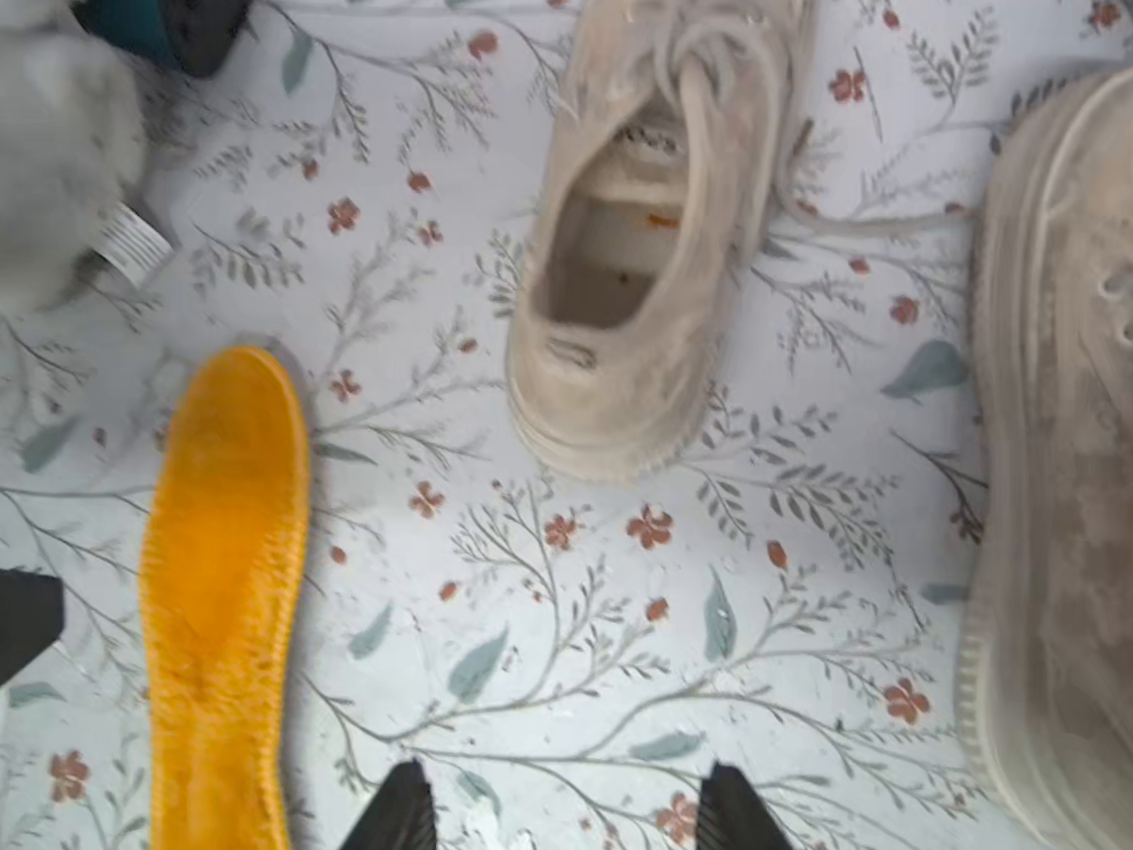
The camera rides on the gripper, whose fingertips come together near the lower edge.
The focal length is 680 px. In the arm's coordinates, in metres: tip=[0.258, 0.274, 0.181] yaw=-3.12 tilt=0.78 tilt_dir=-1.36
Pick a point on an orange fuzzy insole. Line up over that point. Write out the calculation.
Orange fuzzy insole: pixel (233, 491)
Spot straight below the gripper: (649, 708)
Gap right in the picture ≈ -0.171 m
Gap up in the picture ≈ 0.078 m
Picture right, in the arm's axes = (cos(yaw), sin(yaw)) = (cos(-3.12), sin(-3.12)) = (-1.000, -0.022)
Picture up, in the arm's axes = (-sin(yaw), cos(yaw)) = (0.022, -1.000)
Move = gap right × picture right + gap up × picture up = -0.171 × (-1.000, -0.022) + 0.078 × (0.022, -1.000) = (0.173, -0.074) m
New position = tip + move = (0.258, 0.274) + (0.173, -0.074) = (0.431, 0.200) m
Length of the move = √(0.173² + (-0.074)²) = 0.188 m
Lined up to begin with (within 0.02 m)? 0.188 ≥ 0.02, so no
